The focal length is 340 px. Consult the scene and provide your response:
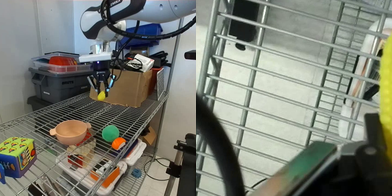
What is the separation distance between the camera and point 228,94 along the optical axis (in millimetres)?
1157

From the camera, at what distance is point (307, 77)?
3.532ft

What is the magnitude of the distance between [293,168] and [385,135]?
55 millimetres

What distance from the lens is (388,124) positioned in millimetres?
147

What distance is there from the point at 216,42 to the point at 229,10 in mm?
35

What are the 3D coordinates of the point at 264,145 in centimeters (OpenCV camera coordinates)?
(-9.5, 15.9, 116.0)

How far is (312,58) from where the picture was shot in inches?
41.63

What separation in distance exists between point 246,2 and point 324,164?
3.049 ft

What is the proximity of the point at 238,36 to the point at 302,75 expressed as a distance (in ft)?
0.722

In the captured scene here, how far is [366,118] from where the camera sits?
0.154 m

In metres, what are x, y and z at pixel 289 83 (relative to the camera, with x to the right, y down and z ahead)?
(-0.010, -0.046, 1.089)

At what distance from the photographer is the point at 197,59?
1.148m

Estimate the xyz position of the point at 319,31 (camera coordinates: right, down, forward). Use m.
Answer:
(0.079, -0.204, 1.037)

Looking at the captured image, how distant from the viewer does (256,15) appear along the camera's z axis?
100.1 centimetres

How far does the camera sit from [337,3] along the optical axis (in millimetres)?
997

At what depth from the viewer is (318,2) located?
3.334 feet
